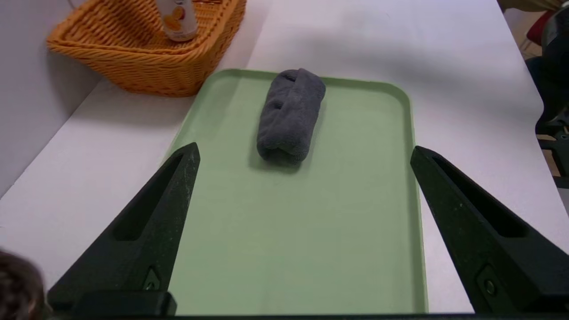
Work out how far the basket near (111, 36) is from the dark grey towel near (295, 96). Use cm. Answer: Somewhere around 28.6 centimeters.
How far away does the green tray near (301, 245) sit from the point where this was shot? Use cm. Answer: Estimated at 26.5 centimeters.
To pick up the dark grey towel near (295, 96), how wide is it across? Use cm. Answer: Just about 5.9 centimeters.
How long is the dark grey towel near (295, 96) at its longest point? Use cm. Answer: Roughly 11.2 centimeters at its longest.
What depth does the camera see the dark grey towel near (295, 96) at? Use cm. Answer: Around 30.4 centimeters.
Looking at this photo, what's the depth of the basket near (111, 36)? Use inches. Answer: It's 15.5 inches away.
